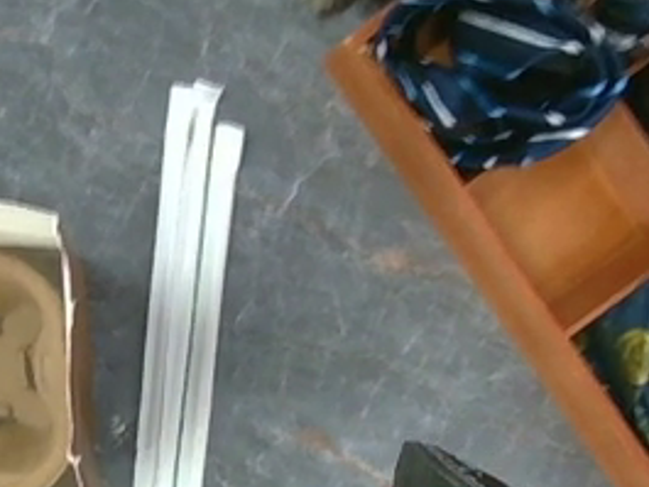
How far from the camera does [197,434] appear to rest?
0.477 metres

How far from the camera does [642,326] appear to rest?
46.9 centimetres

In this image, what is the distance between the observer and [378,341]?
50.3 centimetres

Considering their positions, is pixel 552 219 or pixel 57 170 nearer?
pixel 57 170

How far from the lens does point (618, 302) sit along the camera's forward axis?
0.482m

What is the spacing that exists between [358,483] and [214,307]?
0.119 meters

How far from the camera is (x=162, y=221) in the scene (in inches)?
18.71

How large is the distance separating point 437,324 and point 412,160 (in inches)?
3.45

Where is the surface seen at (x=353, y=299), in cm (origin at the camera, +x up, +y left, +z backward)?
(-2.9, -1.4, -50.1)

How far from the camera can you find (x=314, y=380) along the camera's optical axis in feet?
1.621

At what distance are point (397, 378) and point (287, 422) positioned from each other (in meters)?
0.061

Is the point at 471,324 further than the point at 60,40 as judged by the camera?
Yes

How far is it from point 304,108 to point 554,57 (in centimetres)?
12.2

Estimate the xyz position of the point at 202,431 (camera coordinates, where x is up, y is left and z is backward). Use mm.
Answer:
(-95, 62, -478)

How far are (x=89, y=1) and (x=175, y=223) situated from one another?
0.118 metres

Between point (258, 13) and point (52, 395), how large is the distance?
0.720 feet

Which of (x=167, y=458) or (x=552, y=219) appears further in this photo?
(x=552, y=219)

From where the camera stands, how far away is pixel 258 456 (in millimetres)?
485

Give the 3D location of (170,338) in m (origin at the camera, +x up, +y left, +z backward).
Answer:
(-0.047, 0.077, -0.472)

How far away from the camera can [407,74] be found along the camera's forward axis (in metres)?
0.461

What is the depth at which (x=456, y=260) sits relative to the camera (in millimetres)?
515
